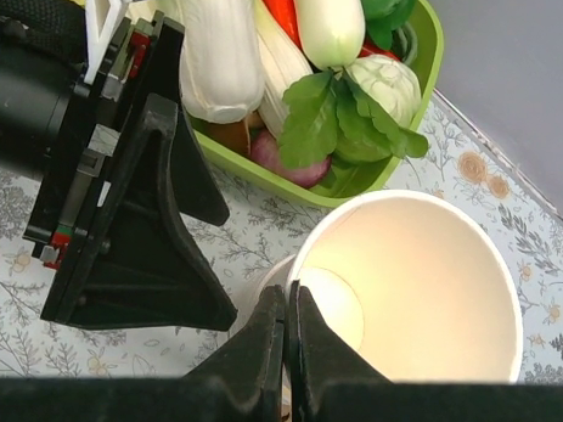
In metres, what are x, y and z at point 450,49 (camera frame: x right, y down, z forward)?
(0.194, -0.185, 0.550)

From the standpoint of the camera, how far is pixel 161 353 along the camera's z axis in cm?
41.4

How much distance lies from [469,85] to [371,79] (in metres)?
0.22

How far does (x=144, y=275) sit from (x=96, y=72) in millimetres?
82

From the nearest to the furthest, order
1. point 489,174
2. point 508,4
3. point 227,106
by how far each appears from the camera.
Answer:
1. point 227,106
2. point 508,4
3. point 489,174

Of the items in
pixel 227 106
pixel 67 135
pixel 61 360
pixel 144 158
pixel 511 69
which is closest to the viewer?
pixel 144 158

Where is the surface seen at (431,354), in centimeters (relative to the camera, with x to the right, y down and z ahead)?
(5.9, 5.6, 18.3)

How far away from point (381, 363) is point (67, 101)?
0.17m

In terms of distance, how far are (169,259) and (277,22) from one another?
11.83 inches

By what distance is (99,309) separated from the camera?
7.93 inches

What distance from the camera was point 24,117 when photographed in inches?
7.48

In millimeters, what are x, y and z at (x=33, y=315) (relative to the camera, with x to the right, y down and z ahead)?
(-206, 87, 396)

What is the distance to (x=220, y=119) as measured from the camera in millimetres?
378

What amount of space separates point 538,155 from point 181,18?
44.6cm

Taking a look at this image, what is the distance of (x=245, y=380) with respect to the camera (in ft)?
0.25

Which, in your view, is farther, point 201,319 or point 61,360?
point 61,360

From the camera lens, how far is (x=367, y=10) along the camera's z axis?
44.6 cm

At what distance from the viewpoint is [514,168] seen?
0.59 metres

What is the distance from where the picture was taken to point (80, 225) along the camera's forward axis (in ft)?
0.56

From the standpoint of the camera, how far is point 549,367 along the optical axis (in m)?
0.52

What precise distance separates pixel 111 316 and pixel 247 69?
218 millimetres

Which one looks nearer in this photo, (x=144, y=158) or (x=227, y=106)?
(x=144, y=158)

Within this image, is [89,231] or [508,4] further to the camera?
[508,4]
